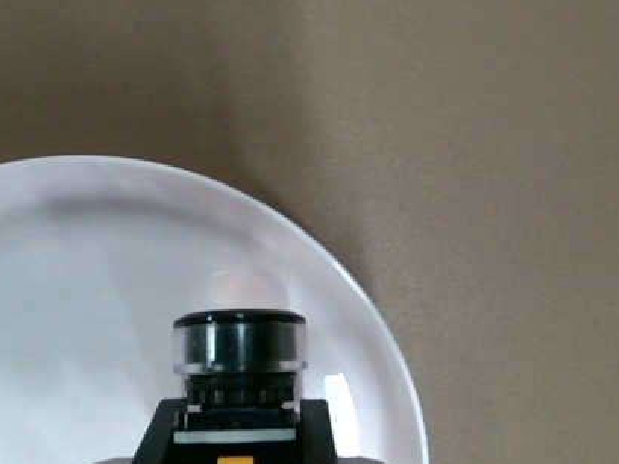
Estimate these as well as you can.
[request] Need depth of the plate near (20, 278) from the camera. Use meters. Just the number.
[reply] 0.158
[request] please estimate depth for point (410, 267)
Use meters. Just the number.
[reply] 0.180
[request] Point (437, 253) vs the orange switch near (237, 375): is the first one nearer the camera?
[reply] No
